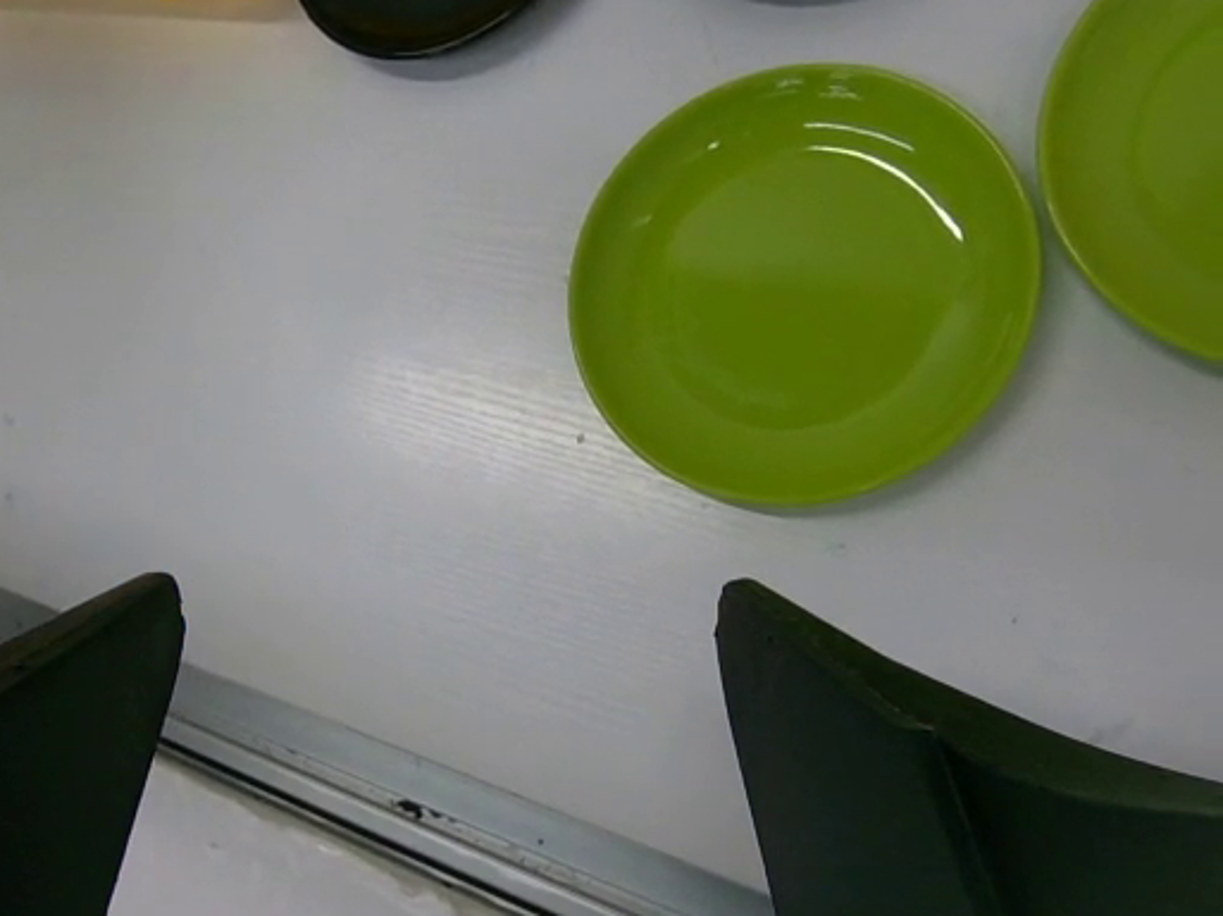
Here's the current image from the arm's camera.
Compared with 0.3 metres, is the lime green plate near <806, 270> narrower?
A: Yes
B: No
A
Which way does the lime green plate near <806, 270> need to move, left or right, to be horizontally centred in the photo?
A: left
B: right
A
